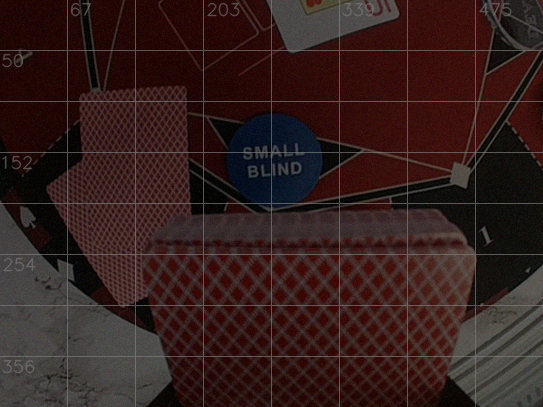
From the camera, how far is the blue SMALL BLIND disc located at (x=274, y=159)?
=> approximately 185 mm
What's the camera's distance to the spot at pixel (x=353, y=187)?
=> approximately 192 mm
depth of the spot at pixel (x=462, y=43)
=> approximately 169 mm
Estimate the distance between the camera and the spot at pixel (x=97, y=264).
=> approximately 205 mm
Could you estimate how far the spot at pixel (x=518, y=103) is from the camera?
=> approximately 177 mm
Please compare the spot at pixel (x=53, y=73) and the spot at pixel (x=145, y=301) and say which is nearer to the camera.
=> the spot at pixel (x=53, y=73)
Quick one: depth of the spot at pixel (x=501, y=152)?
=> approximately 185 mm
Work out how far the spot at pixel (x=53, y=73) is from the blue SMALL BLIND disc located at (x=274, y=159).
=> approximately 137 mm
